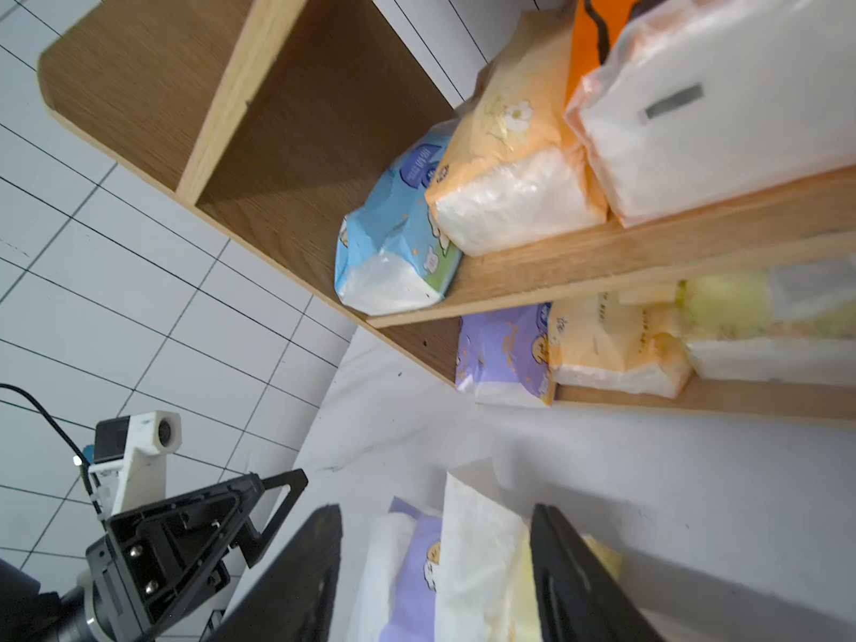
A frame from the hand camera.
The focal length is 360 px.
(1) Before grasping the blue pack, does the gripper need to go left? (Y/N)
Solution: Y
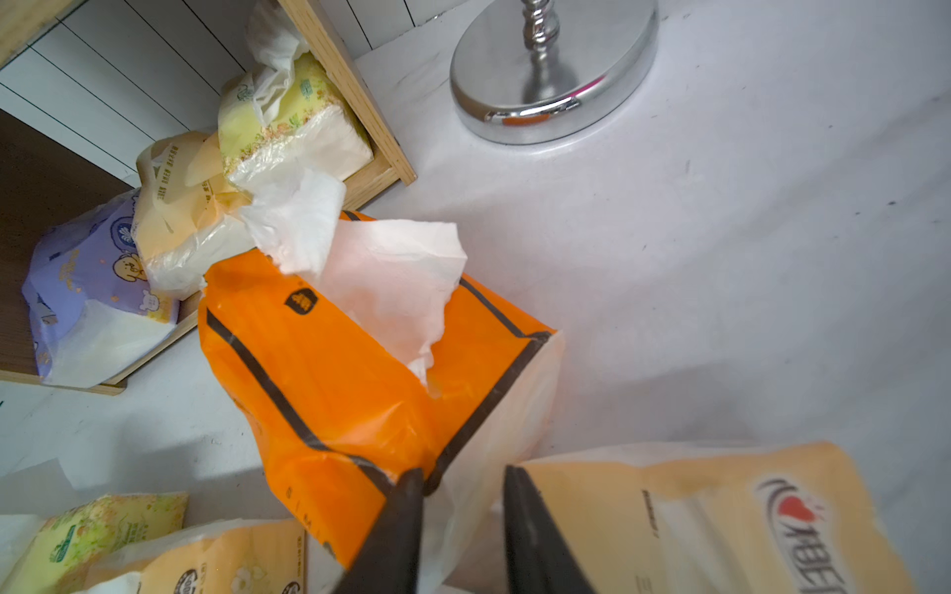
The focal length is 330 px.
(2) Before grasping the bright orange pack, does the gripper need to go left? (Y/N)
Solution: Y
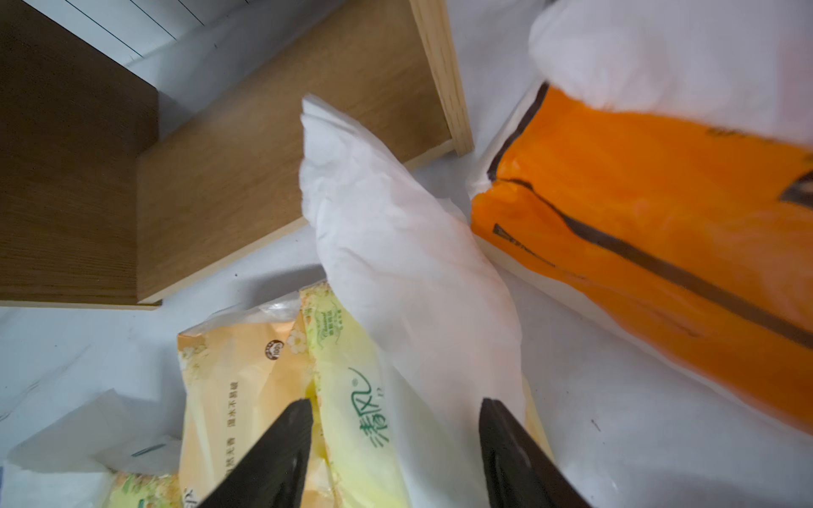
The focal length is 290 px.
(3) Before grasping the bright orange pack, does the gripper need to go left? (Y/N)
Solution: N
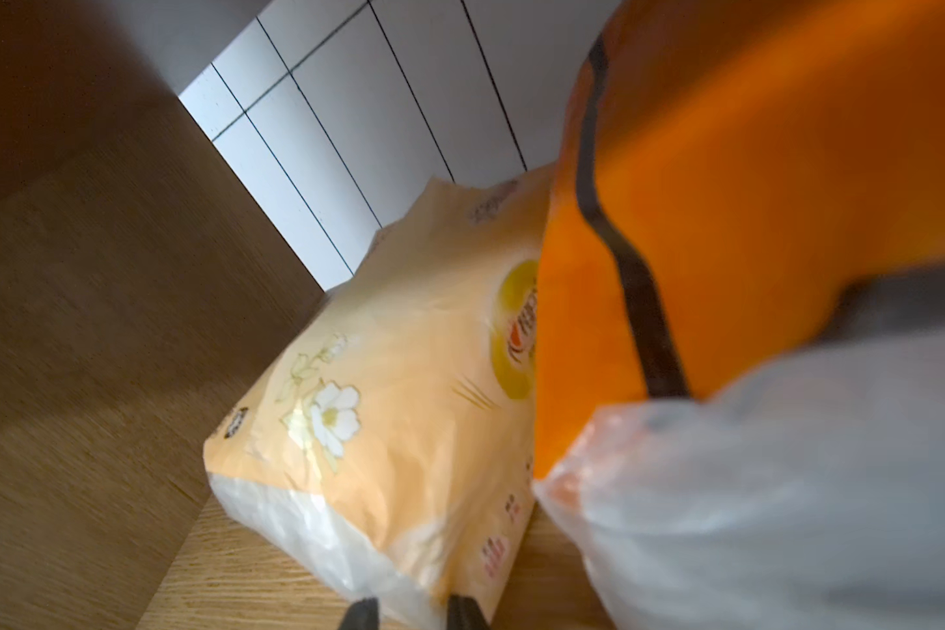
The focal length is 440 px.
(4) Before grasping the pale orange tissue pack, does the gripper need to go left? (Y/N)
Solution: Y
